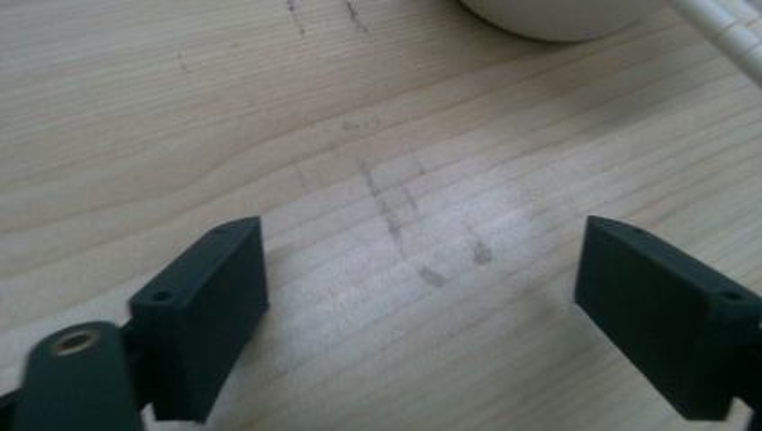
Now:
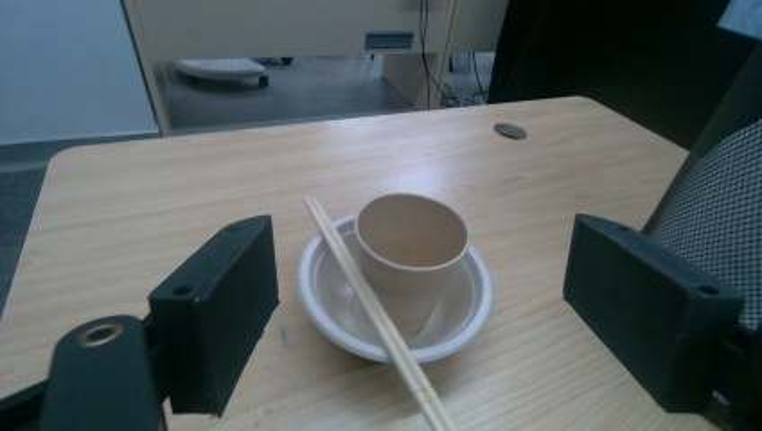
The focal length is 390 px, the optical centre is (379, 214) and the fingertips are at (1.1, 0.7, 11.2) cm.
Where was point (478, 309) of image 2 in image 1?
out of view
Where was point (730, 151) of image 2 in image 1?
out of view
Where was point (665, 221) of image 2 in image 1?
out of view
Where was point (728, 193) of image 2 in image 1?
out of view
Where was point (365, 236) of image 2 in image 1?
out of view
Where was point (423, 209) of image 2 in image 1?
out of view
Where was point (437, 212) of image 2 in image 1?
out of view
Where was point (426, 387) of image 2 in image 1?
[754, 18]
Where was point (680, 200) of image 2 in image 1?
out of view
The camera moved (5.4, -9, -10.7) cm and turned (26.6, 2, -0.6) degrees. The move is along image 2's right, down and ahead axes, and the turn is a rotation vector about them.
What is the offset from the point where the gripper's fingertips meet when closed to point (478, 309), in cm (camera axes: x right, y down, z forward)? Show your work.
Same point in image 1: out of view, so can't triangulate
Depth by eye ≈ 25.1 cm
Right of the camera = (x - centre x) * depth / focal length = (478 - 379) * 25.1 / 390 = 6.4 cm
Down from the camera = (y - centre y) * depth / focal length = (309 - 214) * 25.1 / 390 = 6.1 cm
From the fingertips = (right, down, depth) - fingertips = (6.4, 6.1, 25.1) - (1.1, 0.7, 11.2) = (5.3, 5.4, 13.9) cm
Between the fingers? no
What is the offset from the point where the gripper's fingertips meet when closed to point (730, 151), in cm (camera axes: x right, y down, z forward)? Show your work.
Same point in image 1: out of view, so can't triangulate
Depth by eye ≈ 25.1 cm
Right of the camera ≈ 22.8 cm
Down from the camera ≈ -4.1 cm
From the fingertips = (right, down, depth) - fingertips = (22.8, -4.1, 25.1) - (1.1, 0.7, 11.2) = (21.7, -4.8, 13.9) cm
Between the fingers? no
